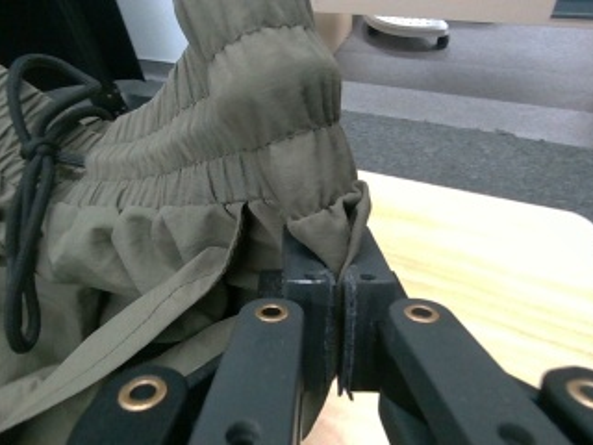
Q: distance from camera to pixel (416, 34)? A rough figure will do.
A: 174 cm.
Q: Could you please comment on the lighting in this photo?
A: The scene is evenly lit and bright enough to see the fabric's folds clearly.
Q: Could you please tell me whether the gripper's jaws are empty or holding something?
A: Holding some fabric
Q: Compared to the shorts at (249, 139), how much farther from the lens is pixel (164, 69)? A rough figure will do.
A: 168 cm.
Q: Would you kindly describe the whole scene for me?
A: A black gripper with brass-coloured fittings is pinching the gathered waistband of an olive-grey garment, which has a dark drawstring on the left. Beneath it is a light wood-coloured surface, and a grey floor can be seen in the background.
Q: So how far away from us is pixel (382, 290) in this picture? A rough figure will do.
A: 8 cm.
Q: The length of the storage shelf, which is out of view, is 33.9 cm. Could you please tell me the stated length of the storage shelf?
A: The storage shelf's stated length is 33.9 cm.
